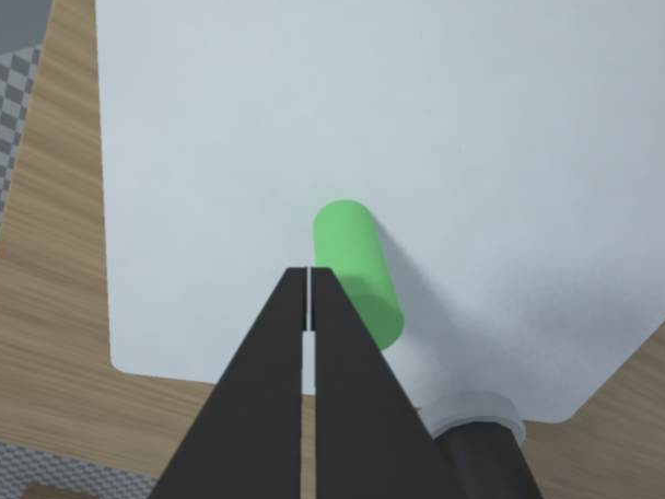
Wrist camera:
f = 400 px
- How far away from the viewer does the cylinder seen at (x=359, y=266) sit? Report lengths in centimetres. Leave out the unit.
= 17.1
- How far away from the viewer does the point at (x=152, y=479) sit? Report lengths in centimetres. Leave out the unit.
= 205.1
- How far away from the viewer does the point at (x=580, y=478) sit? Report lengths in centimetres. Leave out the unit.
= 42.4
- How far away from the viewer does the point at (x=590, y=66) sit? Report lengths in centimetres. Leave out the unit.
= 19.0
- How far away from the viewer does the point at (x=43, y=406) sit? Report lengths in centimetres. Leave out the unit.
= 30.4
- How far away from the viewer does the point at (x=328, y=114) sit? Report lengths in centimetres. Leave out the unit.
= 19.3
